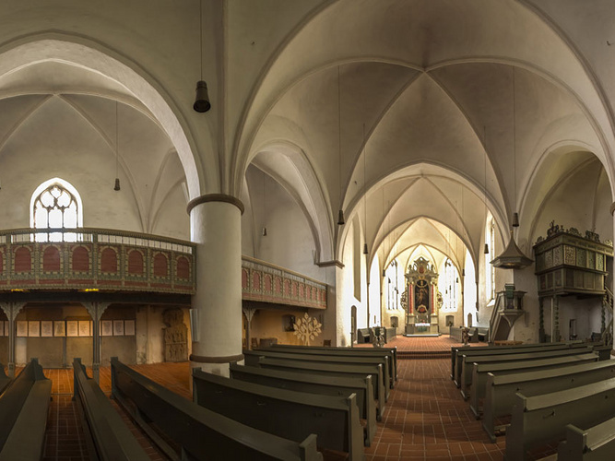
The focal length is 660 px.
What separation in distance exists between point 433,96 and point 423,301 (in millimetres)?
22798

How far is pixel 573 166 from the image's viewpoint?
20.6 metres

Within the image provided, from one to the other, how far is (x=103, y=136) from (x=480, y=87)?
36.2 ft

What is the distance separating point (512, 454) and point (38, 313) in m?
13.7

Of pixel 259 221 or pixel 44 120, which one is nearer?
pixel 44 120

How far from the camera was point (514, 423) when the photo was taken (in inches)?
186

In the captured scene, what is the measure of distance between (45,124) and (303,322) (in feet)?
31.0

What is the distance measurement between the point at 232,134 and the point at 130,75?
207 centimetres

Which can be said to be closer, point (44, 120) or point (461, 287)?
point (44, 120)

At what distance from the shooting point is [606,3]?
11633 millimetres

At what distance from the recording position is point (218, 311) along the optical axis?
40.6 feet

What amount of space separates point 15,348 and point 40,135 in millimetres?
7958

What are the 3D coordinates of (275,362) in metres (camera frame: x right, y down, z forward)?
(-0.41, 1.84, 9.34)

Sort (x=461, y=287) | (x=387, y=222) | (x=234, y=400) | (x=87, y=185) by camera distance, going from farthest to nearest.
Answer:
(x=461, y=287) → (x=387, y=222) → (x=87, y=185) → (x=234, y=400)

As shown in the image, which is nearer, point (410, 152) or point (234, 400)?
point (234, 400)

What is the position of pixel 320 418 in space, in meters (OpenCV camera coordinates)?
(0.12, 1.46, 5.17)

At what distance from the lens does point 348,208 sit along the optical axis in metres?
19.7

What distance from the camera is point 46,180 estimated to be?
21323 millimetres

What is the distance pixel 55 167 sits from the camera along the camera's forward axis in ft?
69.9

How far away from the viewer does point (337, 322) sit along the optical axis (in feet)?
67.9

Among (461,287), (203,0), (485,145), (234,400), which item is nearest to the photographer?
(234,400)

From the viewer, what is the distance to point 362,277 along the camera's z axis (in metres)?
25.8

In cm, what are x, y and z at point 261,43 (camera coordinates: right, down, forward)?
(-80, -343, 1235)
